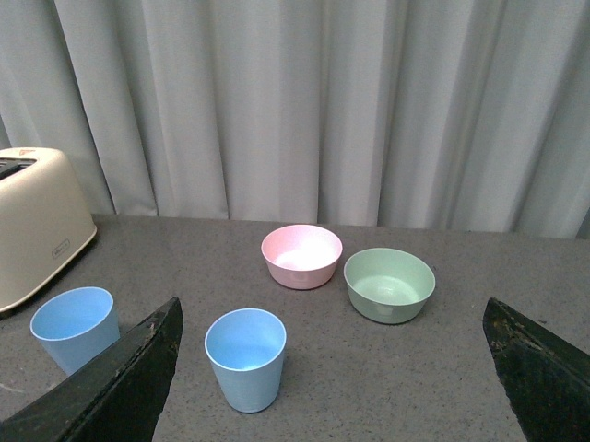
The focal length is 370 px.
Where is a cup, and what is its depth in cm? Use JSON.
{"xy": [246, 340], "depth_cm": 39.8}
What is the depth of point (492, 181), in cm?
64.9
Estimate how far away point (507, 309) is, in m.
0.092
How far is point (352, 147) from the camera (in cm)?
62.2
